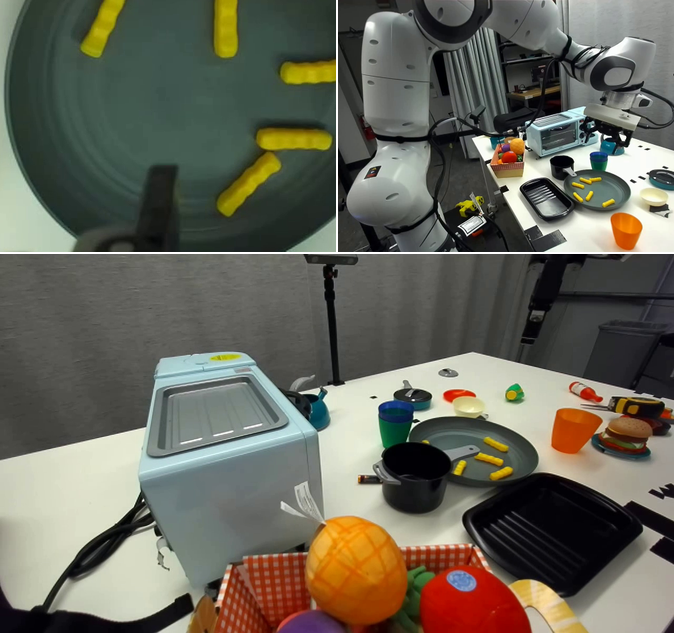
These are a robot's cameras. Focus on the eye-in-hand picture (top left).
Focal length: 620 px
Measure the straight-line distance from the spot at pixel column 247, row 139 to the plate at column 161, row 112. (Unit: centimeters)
6.4 cm

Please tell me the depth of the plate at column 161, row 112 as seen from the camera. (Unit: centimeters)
39.9 cm

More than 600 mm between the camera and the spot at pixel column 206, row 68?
no

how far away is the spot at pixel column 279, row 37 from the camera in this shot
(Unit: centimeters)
39.5 cm

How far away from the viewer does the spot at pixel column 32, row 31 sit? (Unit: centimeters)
35.3 cm

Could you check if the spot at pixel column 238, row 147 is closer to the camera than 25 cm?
no

